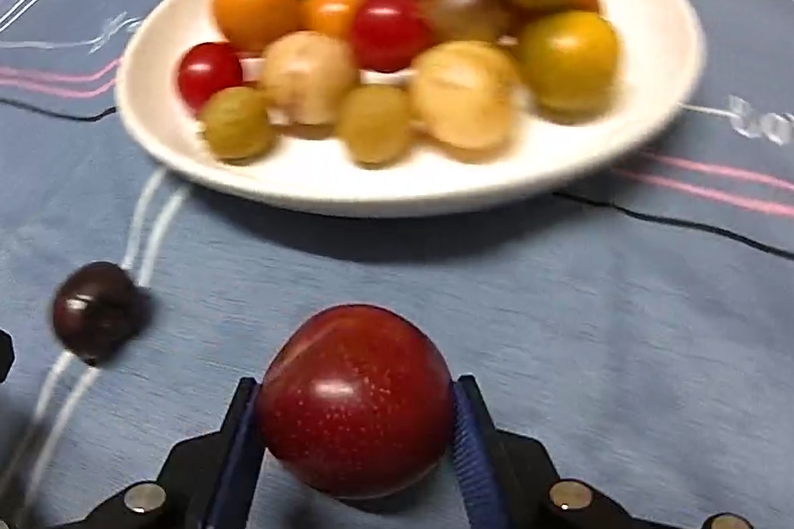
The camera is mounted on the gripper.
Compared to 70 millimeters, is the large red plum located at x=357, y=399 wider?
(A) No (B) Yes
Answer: A
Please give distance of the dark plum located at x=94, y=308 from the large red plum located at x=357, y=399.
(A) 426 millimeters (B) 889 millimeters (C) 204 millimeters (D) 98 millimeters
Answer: D
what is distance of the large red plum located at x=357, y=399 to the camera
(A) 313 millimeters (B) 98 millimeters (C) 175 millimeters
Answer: B
